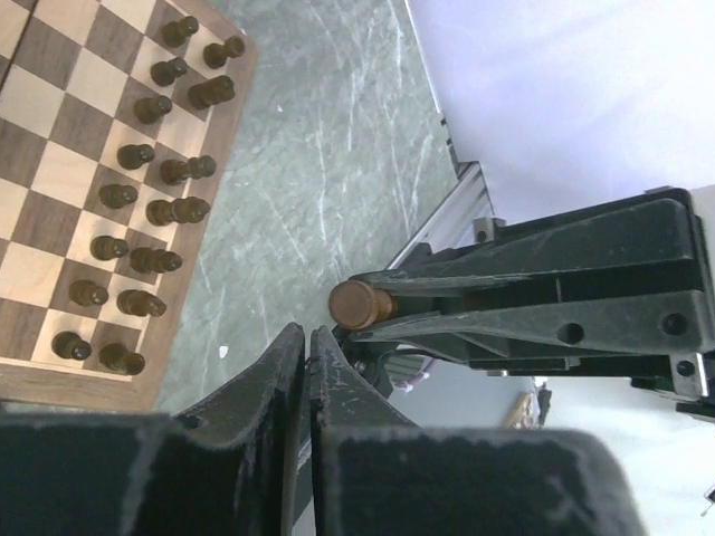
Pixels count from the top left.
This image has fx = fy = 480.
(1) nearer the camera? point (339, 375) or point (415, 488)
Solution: It's point (415, 488).
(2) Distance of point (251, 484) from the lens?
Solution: The depth is 4.9cm.
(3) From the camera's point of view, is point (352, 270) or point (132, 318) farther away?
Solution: Point (352, 270) lies farther out.
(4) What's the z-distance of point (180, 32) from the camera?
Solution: 31.1cm or so.
